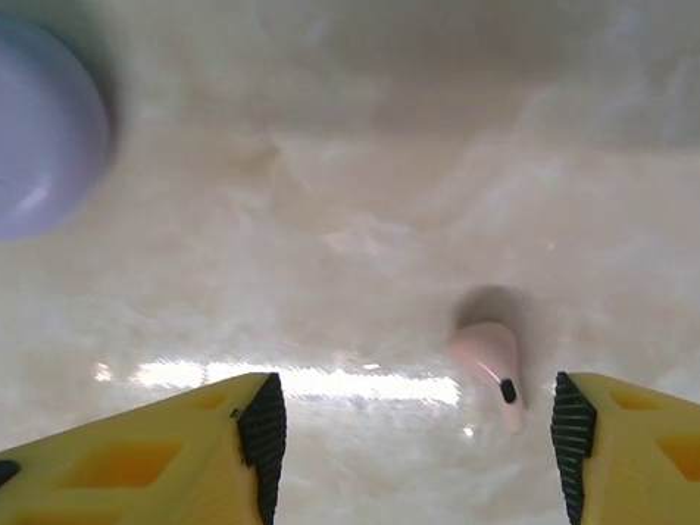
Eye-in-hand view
[request] To get the purple case at column 12, row 124 out of the picture by the shortest sideways route, do I slide it right or left?
[reply] left
[request] Which side border of the image, left or right, has less space between it and the purple case at column 12, row 124?
[reply] left
